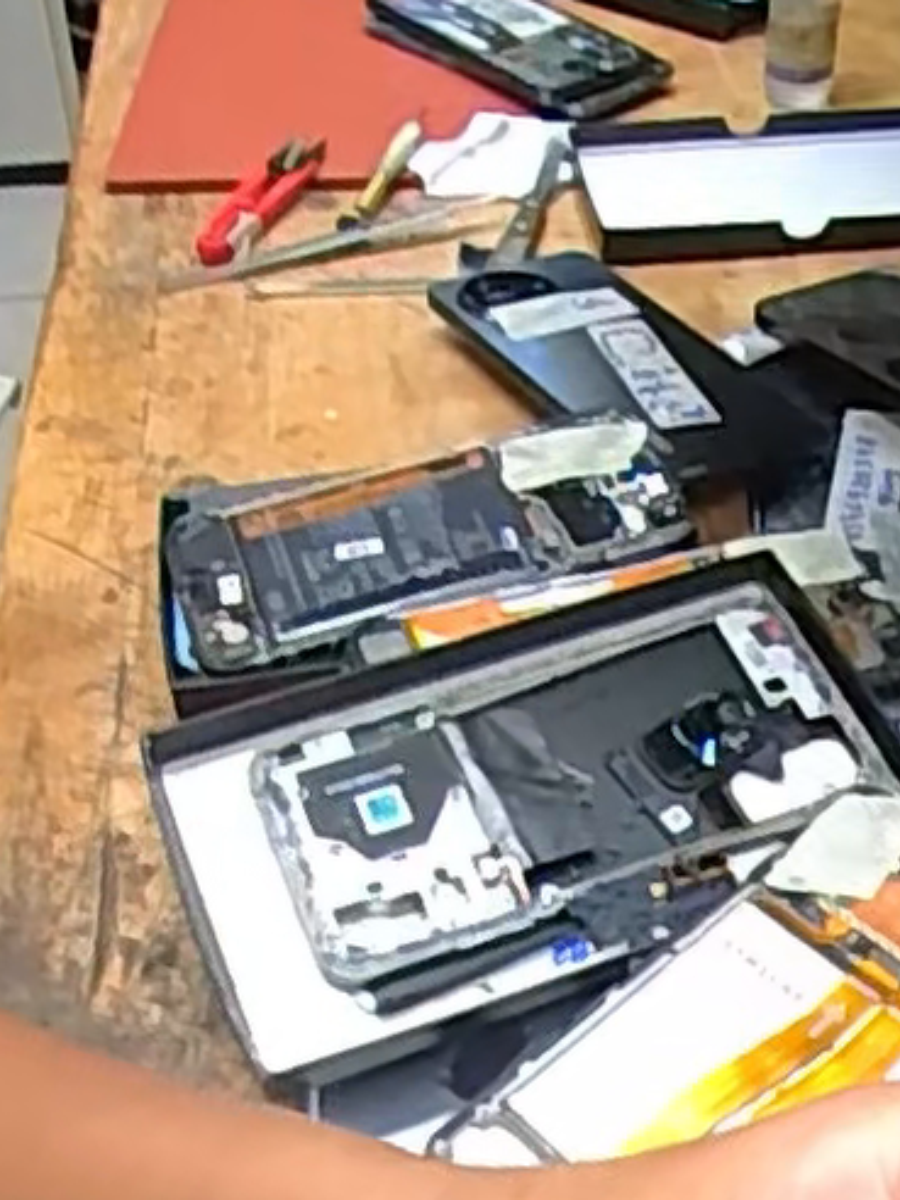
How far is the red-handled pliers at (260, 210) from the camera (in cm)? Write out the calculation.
Opposite edges: (197, 262), (321, 139)
True size across the view: about 7.8 cm
Size in pixels = sqrt((321 - 197)^2 + (262 - 139)^2) = 175 px
Focal length: about 1670 px
Distance = focal length * true size / size in pixels = 1670 * 7.8 / 175 = 74.4 cm
